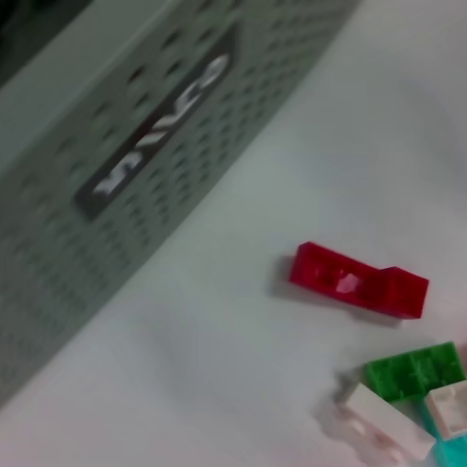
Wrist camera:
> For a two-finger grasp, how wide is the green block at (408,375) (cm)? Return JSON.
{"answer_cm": 1.6}
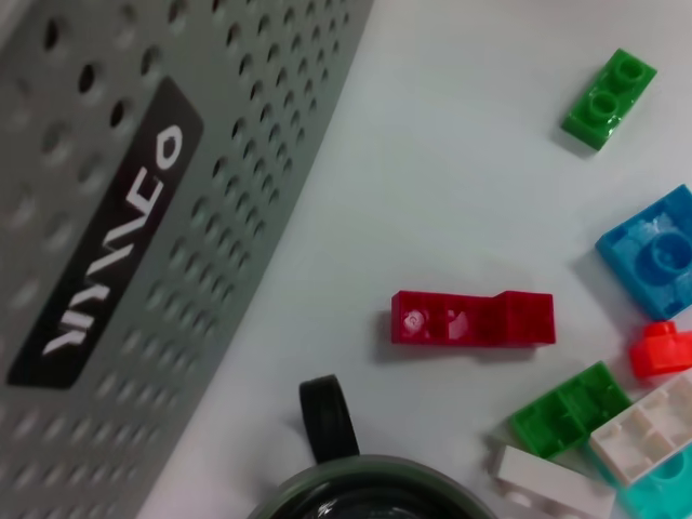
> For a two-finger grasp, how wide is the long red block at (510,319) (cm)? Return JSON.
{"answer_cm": 1.5}
